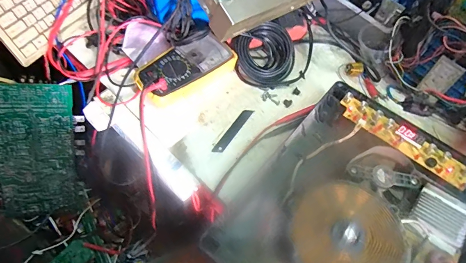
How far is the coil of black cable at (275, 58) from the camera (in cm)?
57.0
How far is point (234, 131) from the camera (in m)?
0.52
